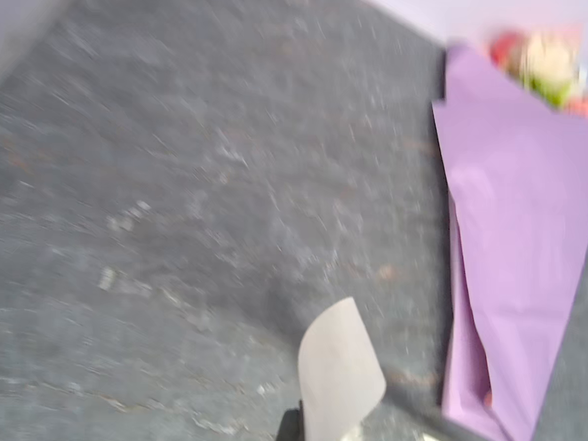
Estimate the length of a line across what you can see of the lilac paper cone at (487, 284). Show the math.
Actual span ≈ 39.4 cm
Edges: (458, 422), (528, 93)
Span in the image = sqrt((528 - 458)^2 + (422 - 93)^2) = 336 px
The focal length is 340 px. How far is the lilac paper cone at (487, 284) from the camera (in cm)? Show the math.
Depth = focal length * actual span / span in the image = 340 * 39.4 / 336 = 39.9 cm
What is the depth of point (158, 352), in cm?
28.2
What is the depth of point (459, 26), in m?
0.506
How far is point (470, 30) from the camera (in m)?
0.507
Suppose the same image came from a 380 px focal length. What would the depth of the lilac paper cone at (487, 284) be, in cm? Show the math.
Depth = focal length * actual span / span in the image = 380 * 39.4 / 336 = 44.6 cm
